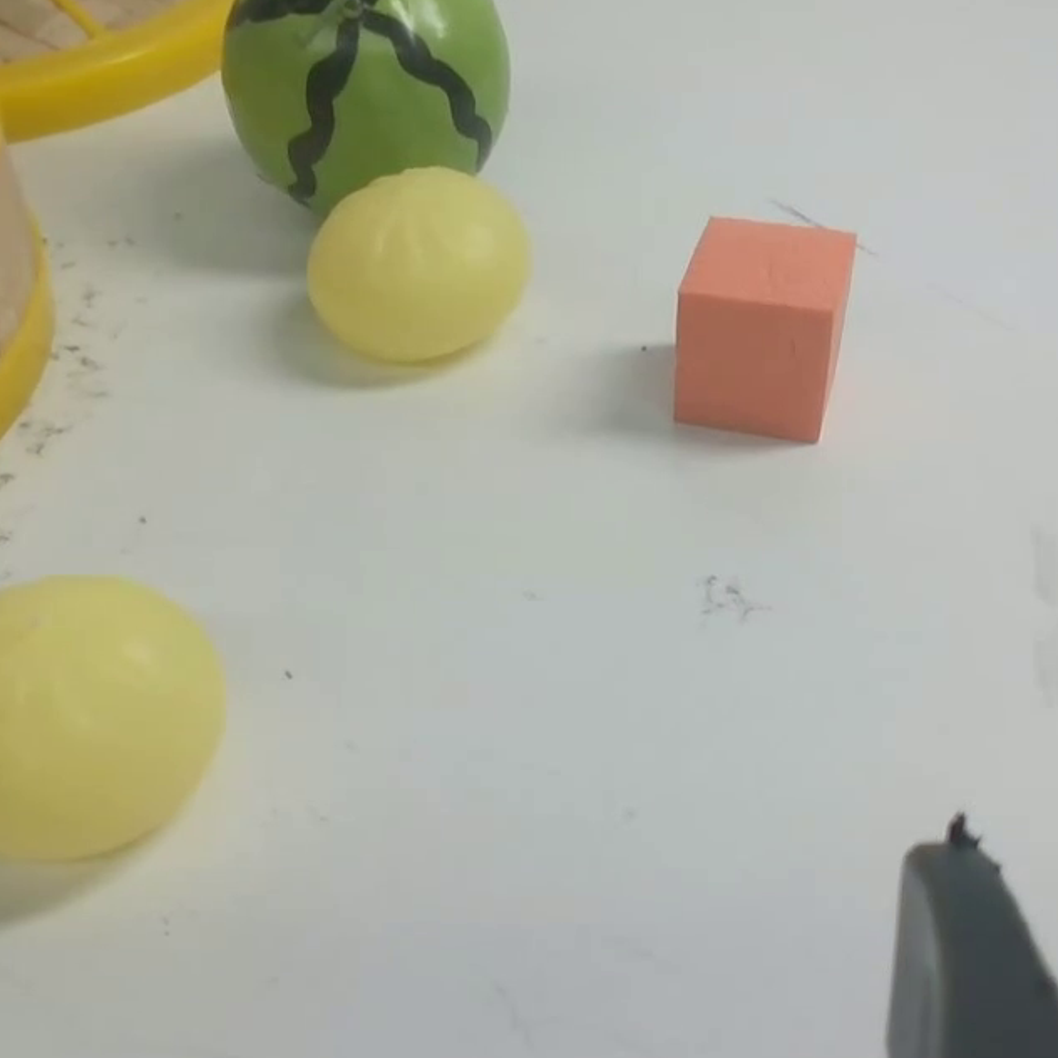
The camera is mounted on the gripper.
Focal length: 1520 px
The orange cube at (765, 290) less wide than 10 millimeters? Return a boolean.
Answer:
False
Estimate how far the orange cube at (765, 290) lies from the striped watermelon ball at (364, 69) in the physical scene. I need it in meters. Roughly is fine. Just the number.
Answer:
0.12
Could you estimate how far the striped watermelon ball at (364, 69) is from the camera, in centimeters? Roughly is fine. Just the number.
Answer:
37
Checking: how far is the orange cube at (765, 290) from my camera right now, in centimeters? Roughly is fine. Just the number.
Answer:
32
